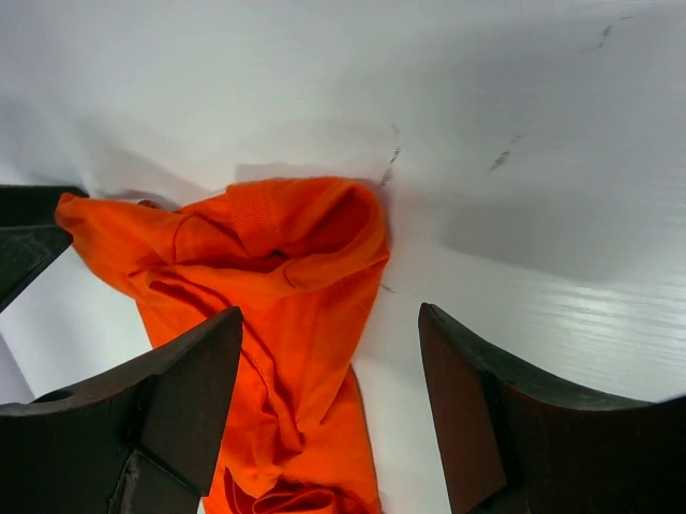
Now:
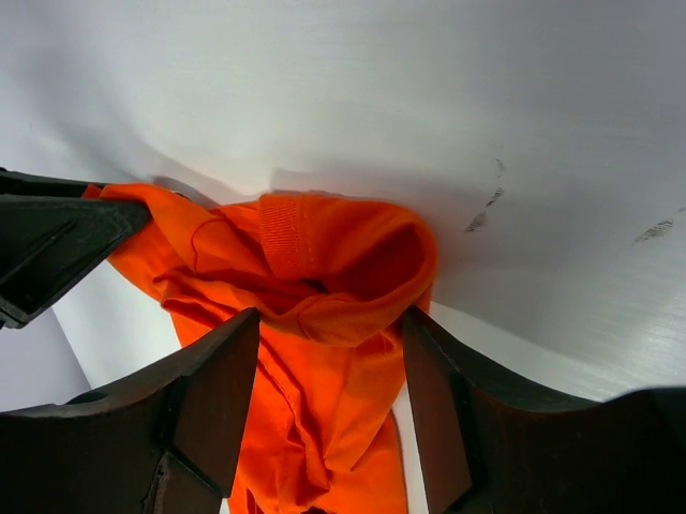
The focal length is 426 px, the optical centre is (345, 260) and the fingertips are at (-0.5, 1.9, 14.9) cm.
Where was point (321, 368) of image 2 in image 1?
[287, 333]
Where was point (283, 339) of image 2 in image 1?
[256, 314]
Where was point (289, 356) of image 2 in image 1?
[262, 329]
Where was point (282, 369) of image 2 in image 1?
[256, 342]
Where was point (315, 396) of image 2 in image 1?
[284, 363]
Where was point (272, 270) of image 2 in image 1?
[246, 247]
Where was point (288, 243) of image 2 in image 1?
[257, 222]
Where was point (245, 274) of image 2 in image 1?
[222, 256]
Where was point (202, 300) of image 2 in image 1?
[183, 281]
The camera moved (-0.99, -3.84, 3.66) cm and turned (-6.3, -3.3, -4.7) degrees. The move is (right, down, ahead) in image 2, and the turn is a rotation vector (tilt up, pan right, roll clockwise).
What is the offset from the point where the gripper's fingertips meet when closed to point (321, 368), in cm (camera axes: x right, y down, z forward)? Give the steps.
In image 1: (287, 333)
Lens distortion: small
Corrected for the turn = (287, 333) rotated by (6.3, 3.3, 4.7) degrees = (309, 281)
Shift in y = 281 - 368 = -87 px
Pixels from centre = 281 - 260 = 21 px
Depth = (focal length × move down - pixels from centre × move ahead) / shift = (426 × (-3.84) - 21 × 3.66) / (-87) = (-1635.84 - 76.86) / (-87) = -1712.7 / (-87) = 19.7 cm
Right of the camera = (x - centre x) × depth / focal length = (321 - 345) × 19.7 / 426 = -1.1 cm
Down from the camera = (y - centre y) × depth / focal length = (368 - 260) × 19.7 / 426 = 5.0 cm
Offset = (right, down, depth) - fingertips = (-1.1, 5.0, 19.7) - (-0.5, 1.9, 14.9) = (-0.6, 3.1, 4.8) cm
Is that point where the fingertips would close? no
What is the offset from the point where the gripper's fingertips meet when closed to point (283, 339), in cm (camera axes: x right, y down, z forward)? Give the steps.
In image 1: (256, 314)
Lens distortion: small
Corrected for the turn = (256, 314) rotated by (6.3, 3.3, 4.7) degrees = (280, 260)
Shift in y = 260 - 339 = -79 px
Pixels from centre = 260 - 260 = 0 px
Depth = (focal length × move down - pixels from centre × move ahead) / shift = (426 × (-3.84) - 0 × 3.66) / (-79) = (-1635.84 - 0) / (-79) = -1635.84 / (-79) = 20.7 cm
Right of the camera = (x - centre x) × depth / focal length = (283 - 345) × 20.7 / 426 = -3.0 cm
Down from the camera = (y - centre y) × depth / focal length = (339 - 260) × 20.7 / 426 = 3.8 cm
Offset = (right, down, depth) - fingertips = (-3.0, 3.8, 20.7) - (-0.5, 1.9, 14.9) = (-2.5, 1.9, 5.8) cm
Is that point where the fingertips would close? no
